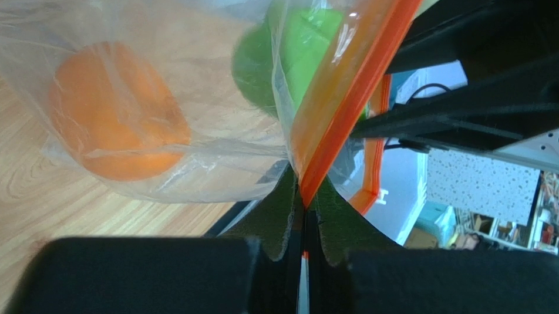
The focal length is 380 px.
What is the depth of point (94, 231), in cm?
30.7
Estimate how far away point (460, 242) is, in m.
4.333
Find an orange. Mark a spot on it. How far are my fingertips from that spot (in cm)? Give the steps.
Where the fingertips would meet: at (305, 168), depth ≈ 14.9 cm
Orange: at (115, 114), depth ≈ 29.3 cm
Forward = object depth - fingertip depth = 29.3 - 14.9 = 14.4 cm
Right of the fingertips ≈ -14.7 cm
Down from the fingertips ≈ -2.2 cm
Total distance = √(forward² + right² + down²) = √(14.4² + (-14.7)² + (-2.2)²) = 20.7 cm
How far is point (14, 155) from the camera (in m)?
0.249
